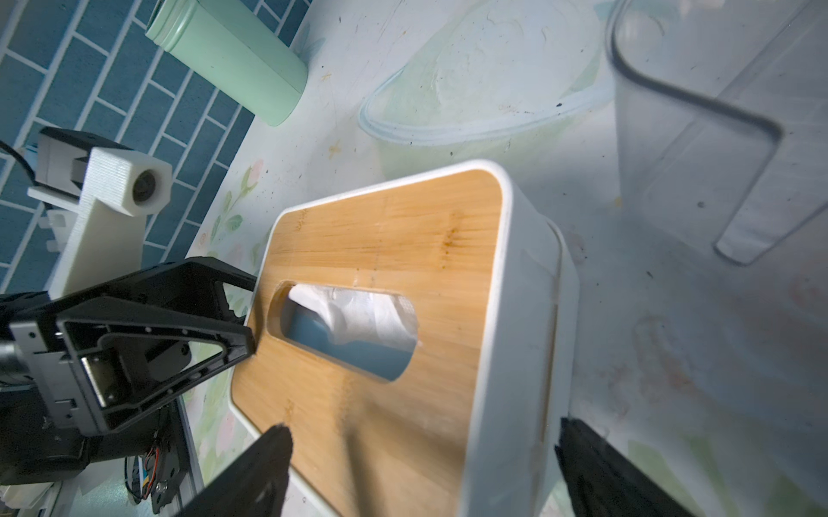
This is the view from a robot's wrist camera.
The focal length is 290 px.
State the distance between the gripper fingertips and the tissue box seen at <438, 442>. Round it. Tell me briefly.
1 centimeter from the fingertips.
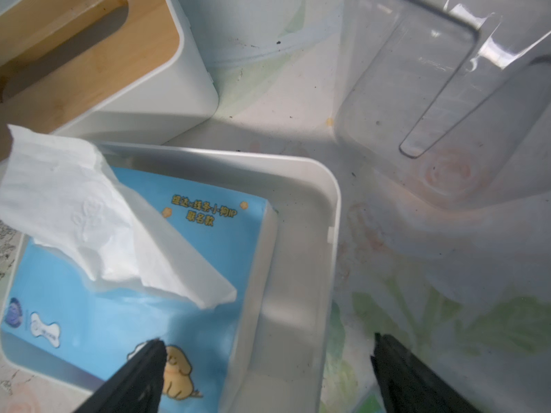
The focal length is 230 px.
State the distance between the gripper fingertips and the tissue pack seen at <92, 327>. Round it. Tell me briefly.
9 centimeters from the fingertips.
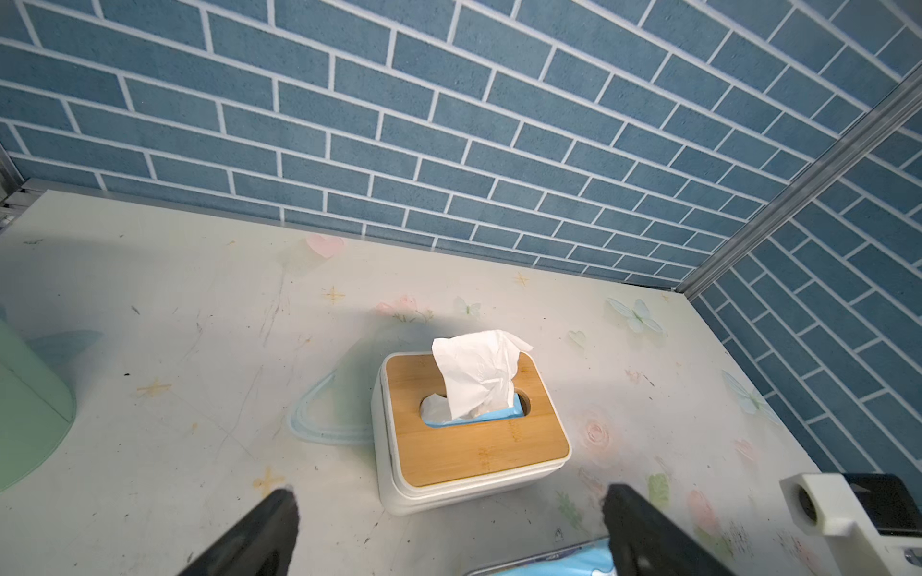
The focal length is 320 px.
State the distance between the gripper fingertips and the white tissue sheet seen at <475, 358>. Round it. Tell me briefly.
16 centimeters from the fingertips.
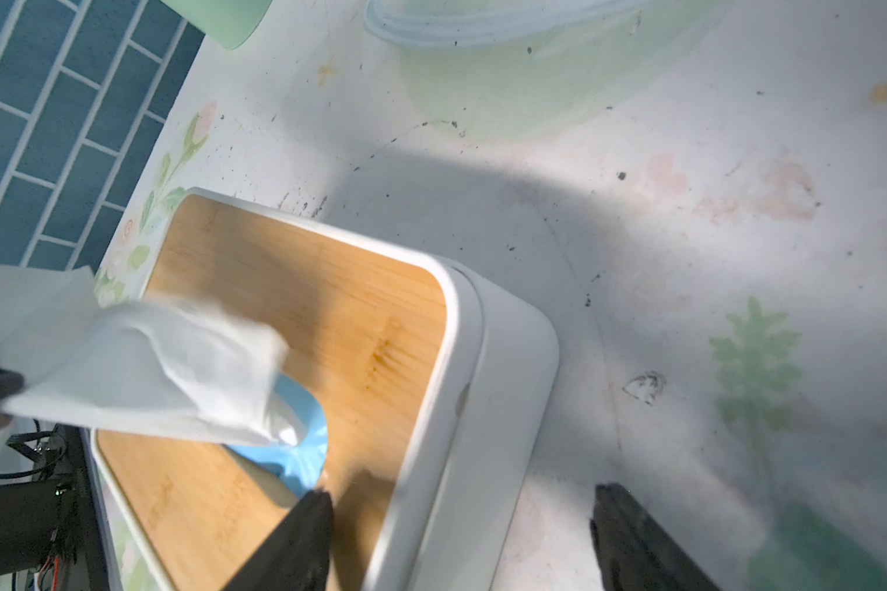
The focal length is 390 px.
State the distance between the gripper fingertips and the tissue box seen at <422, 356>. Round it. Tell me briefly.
3 centimeters from the fingertips.
